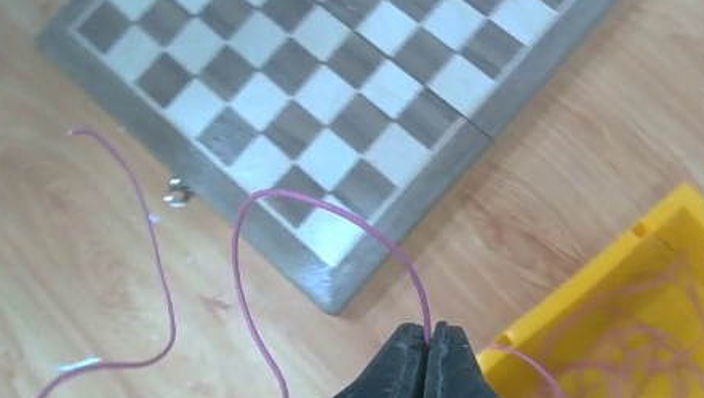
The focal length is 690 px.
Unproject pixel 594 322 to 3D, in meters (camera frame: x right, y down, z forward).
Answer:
(0.141, 0.072, 0.381)

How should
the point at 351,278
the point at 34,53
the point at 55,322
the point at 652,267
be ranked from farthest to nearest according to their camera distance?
1. the point at 34,53
2. the point at 55,322
3. the point at 351,278
4. the point at 652,267

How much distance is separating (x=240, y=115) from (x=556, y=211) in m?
0.208

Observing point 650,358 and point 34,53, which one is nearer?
point 650,358

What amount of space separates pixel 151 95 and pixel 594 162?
28.9cm

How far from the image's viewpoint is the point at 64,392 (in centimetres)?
46.2

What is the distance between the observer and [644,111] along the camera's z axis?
41.8 cm

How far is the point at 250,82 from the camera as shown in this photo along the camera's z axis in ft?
1.509

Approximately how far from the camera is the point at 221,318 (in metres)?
0.450

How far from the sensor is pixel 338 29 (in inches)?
17.90

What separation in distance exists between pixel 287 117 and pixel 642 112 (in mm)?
224

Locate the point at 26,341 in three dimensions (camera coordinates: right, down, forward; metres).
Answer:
(-0.212, 0.095, 0.478)

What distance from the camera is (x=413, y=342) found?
0.419 feet

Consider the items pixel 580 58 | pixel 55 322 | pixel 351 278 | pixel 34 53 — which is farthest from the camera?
pixel 34 53

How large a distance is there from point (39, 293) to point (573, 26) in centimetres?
38.9

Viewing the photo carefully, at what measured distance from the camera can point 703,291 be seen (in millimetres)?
376

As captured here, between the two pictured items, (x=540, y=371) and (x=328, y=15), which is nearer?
(x=540, y=371)

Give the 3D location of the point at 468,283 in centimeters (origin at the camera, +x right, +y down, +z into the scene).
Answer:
(7.2, 5.2, 41.7)

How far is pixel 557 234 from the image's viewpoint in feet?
1.349

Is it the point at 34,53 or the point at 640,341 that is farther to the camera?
the point at 34,53

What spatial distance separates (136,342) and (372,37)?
247 millimetres

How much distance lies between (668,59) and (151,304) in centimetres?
36.9

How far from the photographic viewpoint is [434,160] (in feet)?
1.365
